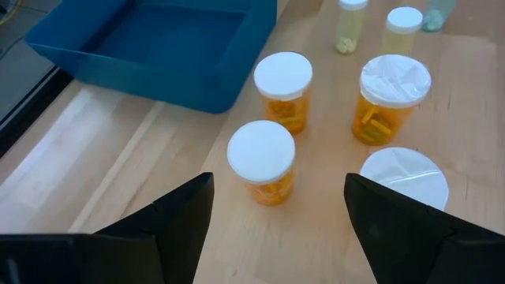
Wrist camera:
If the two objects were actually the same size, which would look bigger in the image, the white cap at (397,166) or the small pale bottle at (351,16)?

the white cap

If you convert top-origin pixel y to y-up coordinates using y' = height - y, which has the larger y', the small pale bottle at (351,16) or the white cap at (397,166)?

the small pale bottle

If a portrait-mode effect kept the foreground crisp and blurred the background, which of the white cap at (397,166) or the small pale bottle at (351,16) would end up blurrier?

the small pale bottle

